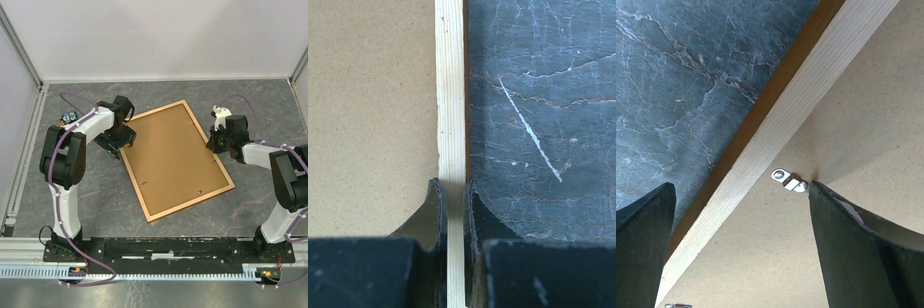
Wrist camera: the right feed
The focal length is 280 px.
point 643,293 z-depth = 10 centimetres
distance between point 706,126 and the metal clip seen at 789,181 = 5 centimetres
the metal clip seen at 789,181 depth estimate = 15 centimetres
depth order point 706,126 vs point 839,53 - farther = point 706,126
distance camera to point 850,42 = 10 centimetres
